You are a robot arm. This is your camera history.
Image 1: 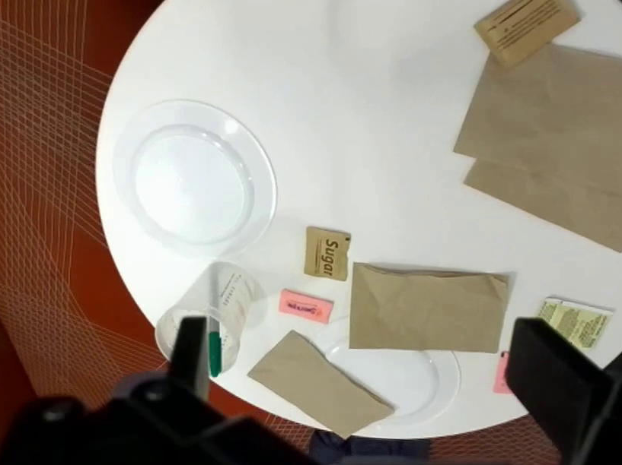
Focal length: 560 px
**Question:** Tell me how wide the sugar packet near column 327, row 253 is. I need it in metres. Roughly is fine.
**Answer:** Approximately 0.05 meters

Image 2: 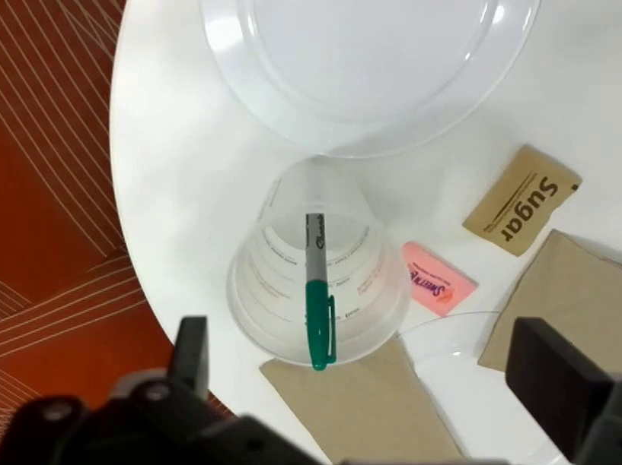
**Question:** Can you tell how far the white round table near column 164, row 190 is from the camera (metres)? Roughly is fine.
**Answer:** Approximately 0.39 meters

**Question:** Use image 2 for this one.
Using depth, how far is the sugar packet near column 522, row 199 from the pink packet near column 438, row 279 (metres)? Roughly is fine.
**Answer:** Approximately 0.08 meters

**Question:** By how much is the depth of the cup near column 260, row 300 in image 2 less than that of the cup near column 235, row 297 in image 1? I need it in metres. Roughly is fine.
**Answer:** 0.32 meters

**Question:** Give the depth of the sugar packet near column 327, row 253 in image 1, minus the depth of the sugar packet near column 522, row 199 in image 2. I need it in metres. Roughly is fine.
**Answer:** 0.26 meters

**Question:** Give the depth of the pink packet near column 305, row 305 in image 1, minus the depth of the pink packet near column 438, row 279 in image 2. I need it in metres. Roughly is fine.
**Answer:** 0.27 meters

